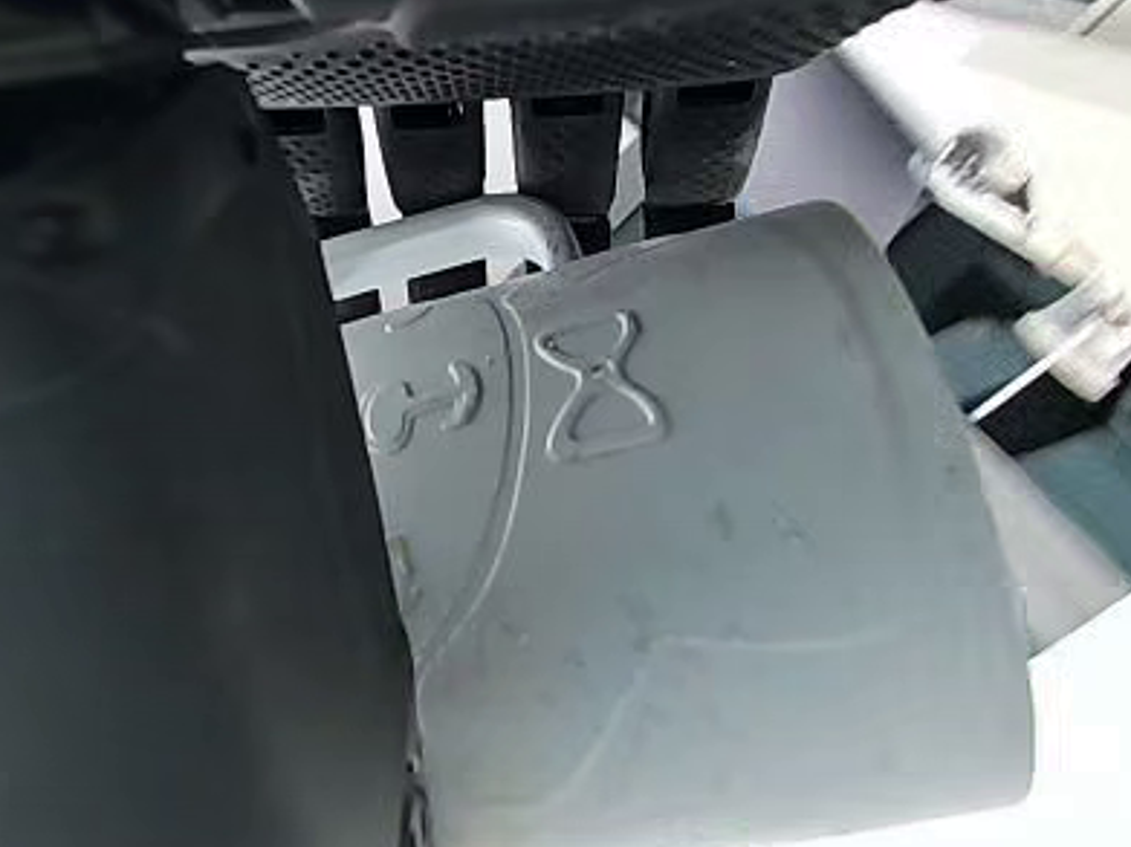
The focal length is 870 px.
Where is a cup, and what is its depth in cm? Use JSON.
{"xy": [707, 501], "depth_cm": 8.4}
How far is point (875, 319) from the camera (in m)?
0.09
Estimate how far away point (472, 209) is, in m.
0.14
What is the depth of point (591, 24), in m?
0.06
